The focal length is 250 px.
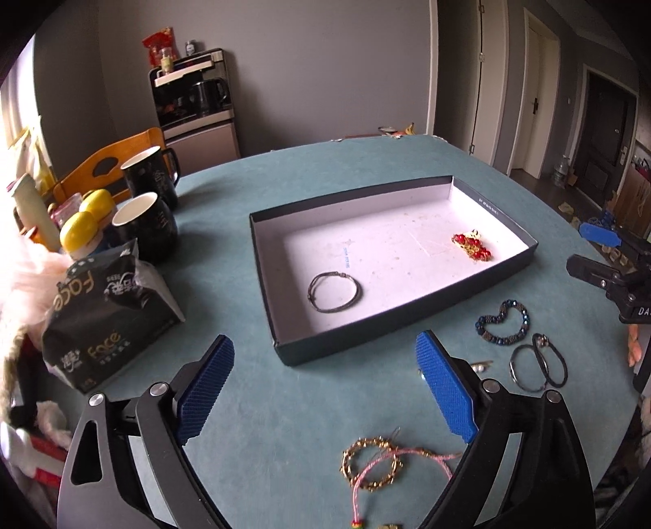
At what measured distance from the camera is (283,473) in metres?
0.13

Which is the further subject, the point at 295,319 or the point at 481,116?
the point at 481,116

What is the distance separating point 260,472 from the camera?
12.6 centimetres

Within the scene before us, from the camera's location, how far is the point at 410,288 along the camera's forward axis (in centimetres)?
23.1

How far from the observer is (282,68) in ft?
3.33

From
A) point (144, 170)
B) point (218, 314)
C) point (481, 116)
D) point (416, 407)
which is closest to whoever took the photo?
point (416, 407)

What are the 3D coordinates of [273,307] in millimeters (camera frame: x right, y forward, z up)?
(-48, 226, -34)

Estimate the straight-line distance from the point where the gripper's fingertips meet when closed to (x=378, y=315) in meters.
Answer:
0.05

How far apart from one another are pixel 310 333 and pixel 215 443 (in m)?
0.12

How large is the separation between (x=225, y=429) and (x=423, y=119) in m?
1.93

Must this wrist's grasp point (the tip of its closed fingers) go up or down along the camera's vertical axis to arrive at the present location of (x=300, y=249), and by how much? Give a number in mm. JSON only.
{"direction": "up", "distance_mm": 57}

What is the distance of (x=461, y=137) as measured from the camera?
2.03 metres

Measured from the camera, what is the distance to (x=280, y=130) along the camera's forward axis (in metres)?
1.26

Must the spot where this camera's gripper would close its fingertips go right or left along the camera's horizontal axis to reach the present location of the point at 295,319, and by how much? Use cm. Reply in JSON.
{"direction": "left", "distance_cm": 2.6}

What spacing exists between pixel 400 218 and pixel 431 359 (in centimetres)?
24.6

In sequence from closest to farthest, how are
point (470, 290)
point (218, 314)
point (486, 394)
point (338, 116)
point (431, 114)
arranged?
1. point (486, 394)
2. point (470, 290)
3. point (218, 314)
4. point (338, 116)
5. point (431, 114)

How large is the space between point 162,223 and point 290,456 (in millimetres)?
282

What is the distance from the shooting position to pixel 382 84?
1.22 meters

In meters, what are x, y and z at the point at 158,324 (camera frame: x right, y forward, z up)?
(-0.155, 0.190, -0.051)

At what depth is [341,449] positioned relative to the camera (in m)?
0.14

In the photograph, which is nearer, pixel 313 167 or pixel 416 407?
pixel 416 407

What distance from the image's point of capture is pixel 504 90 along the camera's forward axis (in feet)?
4.46

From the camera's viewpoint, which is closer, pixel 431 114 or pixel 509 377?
pixel 509 377

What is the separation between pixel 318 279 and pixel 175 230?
8.16 inches

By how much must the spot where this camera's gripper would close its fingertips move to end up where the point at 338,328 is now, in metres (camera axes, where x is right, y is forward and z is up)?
(0.009, 0.031, -0.004)

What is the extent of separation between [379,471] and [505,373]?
5.18 inches

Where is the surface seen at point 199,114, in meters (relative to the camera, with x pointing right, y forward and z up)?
(-0.611, 0.929, 0.752)
